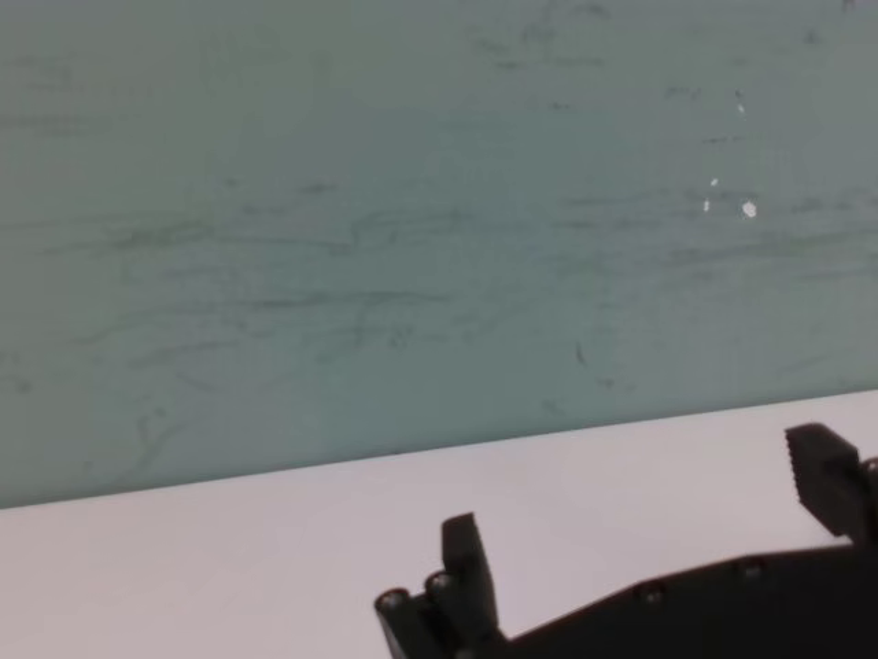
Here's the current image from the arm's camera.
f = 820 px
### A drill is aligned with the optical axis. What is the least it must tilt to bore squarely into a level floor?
About 75°.

